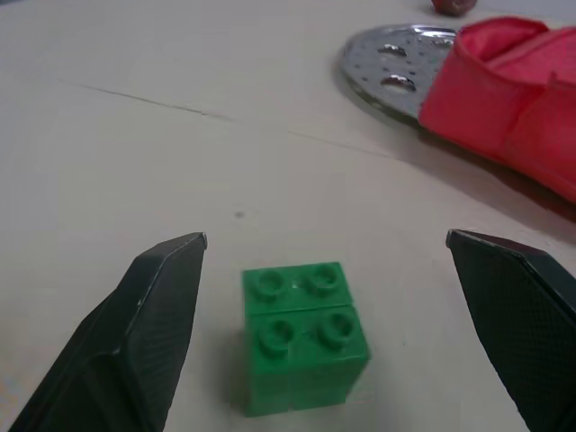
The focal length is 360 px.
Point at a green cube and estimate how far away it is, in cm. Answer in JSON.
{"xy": [304, 333], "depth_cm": 9.9}
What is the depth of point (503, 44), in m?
0.24
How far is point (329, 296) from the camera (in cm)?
10.7
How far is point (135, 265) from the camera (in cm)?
7.2
